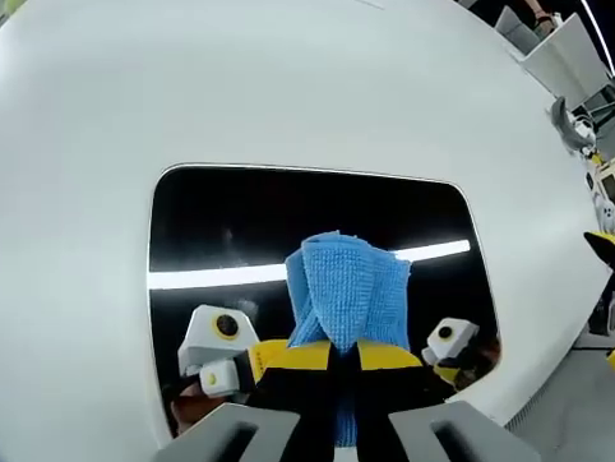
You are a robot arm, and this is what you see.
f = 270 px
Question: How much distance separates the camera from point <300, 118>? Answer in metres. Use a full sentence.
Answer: Along the camera's viewing axis, point <300, 118> is 0.189 metres out.

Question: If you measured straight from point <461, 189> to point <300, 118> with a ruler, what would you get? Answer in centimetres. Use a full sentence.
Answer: Measured in 3D, the distance from point <461, 189> to point <300, 118> is 15.2 centimetres.

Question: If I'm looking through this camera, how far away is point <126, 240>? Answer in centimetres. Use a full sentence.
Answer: From the lens, point <126, 240> is about 12.5 centimetres away.

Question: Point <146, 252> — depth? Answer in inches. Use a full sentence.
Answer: The distance from the camera to point <146, 252> is 5.0 inches.

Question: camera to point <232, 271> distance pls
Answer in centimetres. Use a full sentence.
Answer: From where the picture was taken, point <232, 271> is about 13.3 centimetres away.

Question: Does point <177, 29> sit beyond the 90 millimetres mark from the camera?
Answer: Yes

